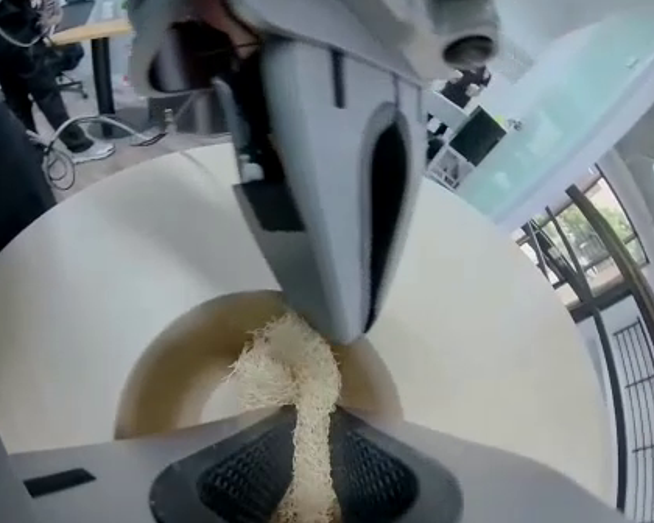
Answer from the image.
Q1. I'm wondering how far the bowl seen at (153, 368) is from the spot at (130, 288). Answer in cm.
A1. 5.7 cm

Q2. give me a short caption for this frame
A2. Gripper holding a shaggy cream strip

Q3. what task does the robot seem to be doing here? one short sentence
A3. It seems to be picking up a cream stringy item from a bowl or putting it in.

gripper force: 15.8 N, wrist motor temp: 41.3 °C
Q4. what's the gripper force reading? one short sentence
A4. The gripper force is 15.8 N.

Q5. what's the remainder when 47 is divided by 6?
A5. 5, since 6 x 7 = 42

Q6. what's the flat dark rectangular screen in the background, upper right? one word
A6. Monitor

